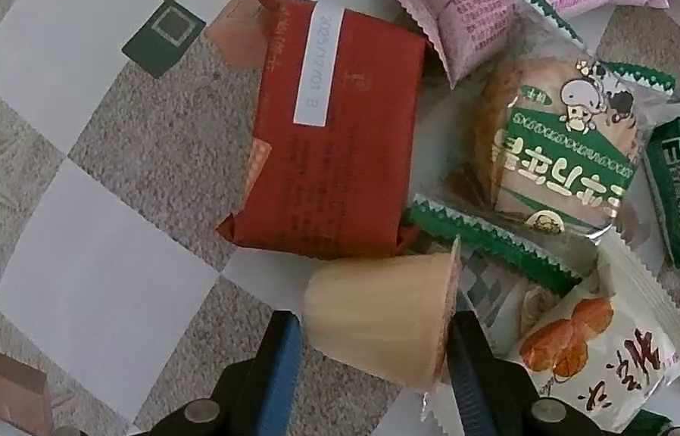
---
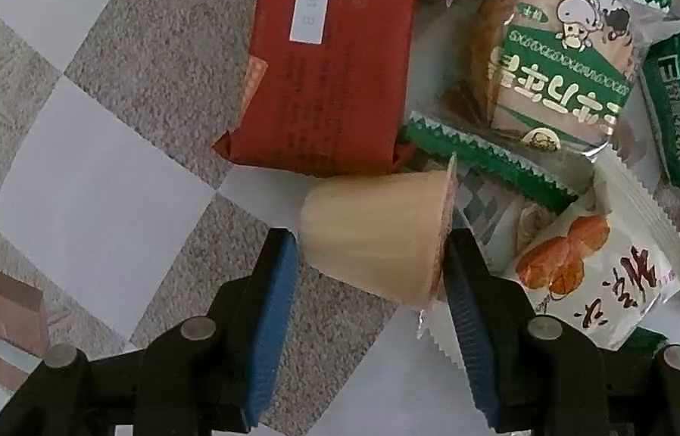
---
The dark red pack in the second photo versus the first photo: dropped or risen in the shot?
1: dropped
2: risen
2
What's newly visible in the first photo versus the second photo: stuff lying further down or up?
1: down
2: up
2
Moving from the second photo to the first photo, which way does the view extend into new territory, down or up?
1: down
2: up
2
